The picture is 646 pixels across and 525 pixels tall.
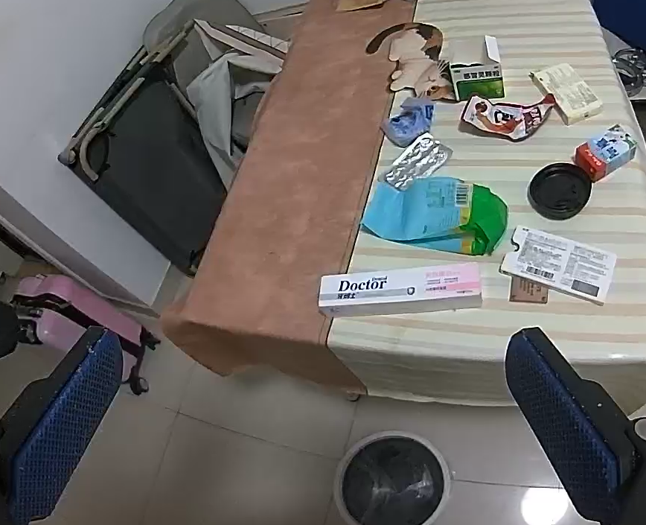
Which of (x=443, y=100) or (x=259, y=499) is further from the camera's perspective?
(x=259, y=499)

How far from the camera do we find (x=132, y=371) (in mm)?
1481

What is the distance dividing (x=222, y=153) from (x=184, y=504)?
1157mm

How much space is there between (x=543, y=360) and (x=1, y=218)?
1.564m

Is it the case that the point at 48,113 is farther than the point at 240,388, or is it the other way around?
the point at 240,388

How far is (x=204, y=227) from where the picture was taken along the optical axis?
1606mm

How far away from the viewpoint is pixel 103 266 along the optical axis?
4.582 ft

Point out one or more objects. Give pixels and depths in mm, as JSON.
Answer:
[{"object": "black lid", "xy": [560, 191], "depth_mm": 575}, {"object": "round bin", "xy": [394, 485], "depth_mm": 1078}, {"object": "blue-green bag", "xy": [435, 214], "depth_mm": 603}]

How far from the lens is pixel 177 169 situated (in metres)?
1.437

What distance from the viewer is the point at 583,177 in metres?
0.563

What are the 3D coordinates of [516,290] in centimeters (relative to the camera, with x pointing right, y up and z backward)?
(24.3, -4.1, -54.4)

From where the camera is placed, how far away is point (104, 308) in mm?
1372

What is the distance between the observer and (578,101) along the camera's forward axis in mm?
621

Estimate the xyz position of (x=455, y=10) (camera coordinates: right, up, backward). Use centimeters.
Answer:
(29.6, 53.9, -86.1)

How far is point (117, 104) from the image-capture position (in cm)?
119.4

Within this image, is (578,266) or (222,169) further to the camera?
(222,169)

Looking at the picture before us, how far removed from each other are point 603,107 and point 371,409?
0.963m

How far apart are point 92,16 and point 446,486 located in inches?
63.81
